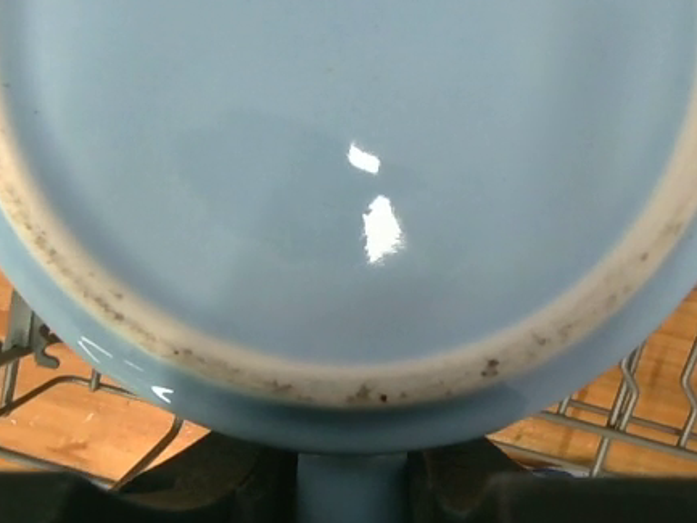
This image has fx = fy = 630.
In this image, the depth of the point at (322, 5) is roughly 0.075 m.
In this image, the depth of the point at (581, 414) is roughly 0.317 m.
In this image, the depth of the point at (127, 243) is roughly 0.073 m.
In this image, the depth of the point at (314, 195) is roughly 0.073 m.
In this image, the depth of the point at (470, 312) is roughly 0.069 m.
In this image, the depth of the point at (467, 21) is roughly 0.072 m.
